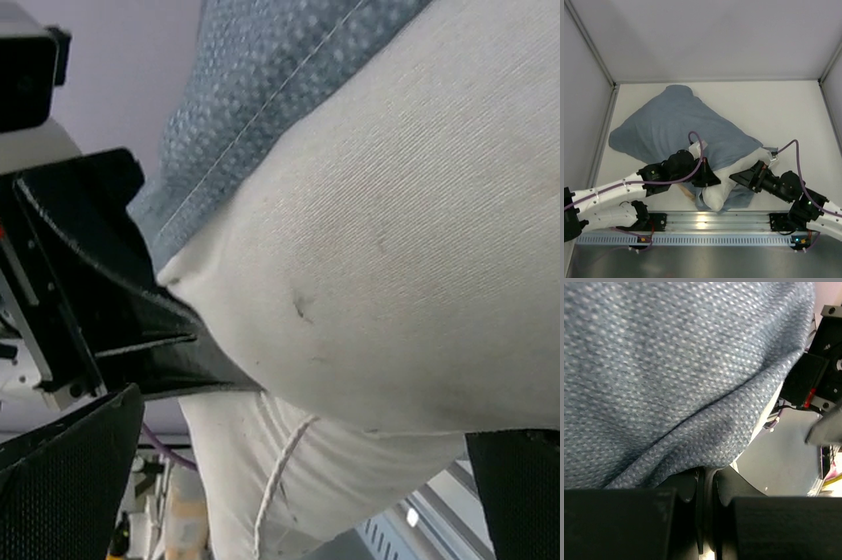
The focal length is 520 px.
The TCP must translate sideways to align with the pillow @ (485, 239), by 28 mm right.
